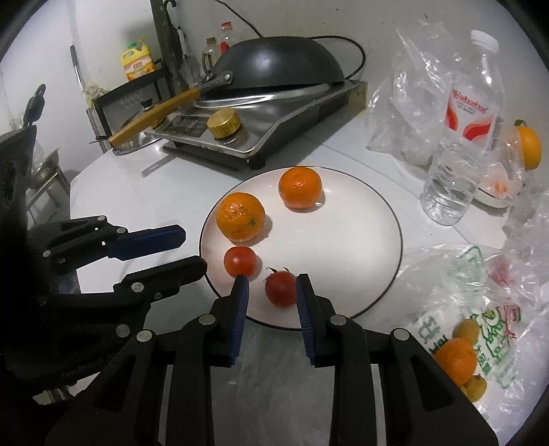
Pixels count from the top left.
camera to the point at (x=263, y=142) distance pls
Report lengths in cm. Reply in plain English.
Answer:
The range from the camera to the point at (x=263, y=142) is 21.8 cm.
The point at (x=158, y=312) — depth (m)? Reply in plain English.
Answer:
The range from the camera to the point at (x=158, y=312) is 0.166 m.
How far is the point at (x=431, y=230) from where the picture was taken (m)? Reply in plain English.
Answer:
The distance between the lens and the point at (x=431, y=230) is 0.191 m.
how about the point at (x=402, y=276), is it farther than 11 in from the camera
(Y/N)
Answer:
N.
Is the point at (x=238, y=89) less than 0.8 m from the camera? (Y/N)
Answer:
Y.
